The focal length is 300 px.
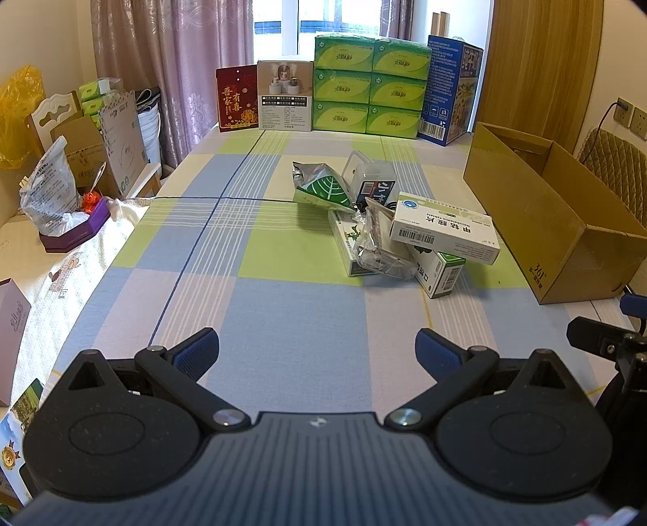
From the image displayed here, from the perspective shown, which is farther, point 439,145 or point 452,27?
point 452,27

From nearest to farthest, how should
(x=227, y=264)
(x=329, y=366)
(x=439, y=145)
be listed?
(x=329, y=366)
(x=227, y=264)
(x=439, y=145)

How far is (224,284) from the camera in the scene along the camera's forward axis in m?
0.34

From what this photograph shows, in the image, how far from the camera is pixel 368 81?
0.60 metres

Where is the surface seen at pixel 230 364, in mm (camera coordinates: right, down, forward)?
(-81, 99, 262)

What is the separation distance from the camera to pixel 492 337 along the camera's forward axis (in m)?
0.29

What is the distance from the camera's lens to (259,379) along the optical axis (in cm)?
25.4

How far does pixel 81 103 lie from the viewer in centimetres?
93.5

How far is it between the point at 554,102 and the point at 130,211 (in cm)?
149.8

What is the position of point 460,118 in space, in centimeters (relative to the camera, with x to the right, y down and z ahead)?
(38.5, -37.8, 68.9)

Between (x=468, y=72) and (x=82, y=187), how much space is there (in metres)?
1.36

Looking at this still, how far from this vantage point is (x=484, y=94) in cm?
70.3

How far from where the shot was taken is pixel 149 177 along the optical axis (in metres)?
1.22

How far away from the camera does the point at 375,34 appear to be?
1.28m

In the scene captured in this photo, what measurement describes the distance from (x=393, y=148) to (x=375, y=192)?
0.29 metres

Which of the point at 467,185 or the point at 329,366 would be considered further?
the point at 467,185

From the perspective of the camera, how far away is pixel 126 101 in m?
0.99

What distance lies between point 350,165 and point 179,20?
143.2 centimetres

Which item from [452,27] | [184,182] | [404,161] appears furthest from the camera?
[452,27]

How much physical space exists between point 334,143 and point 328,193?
0.31 m

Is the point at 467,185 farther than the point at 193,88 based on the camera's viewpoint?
No

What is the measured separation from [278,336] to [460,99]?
709 mm

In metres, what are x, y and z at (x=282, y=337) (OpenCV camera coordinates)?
(-0.035, 0.077, 0.287)
